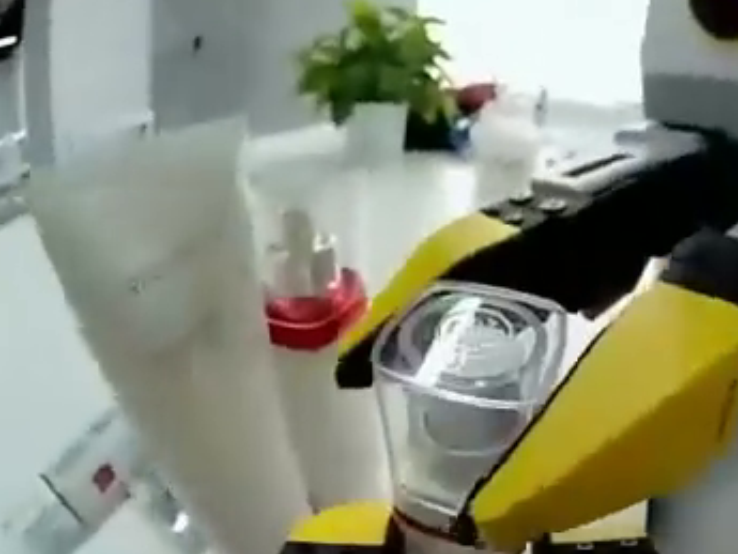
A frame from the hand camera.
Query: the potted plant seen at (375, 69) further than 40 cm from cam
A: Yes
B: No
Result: A
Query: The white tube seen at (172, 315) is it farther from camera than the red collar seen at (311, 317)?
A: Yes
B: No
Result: B
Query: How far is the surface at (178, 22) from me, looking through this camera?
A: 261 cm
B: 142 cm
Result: A
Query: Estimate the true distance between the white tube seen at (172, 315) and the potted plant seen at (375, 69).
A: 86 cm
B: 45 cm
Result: A
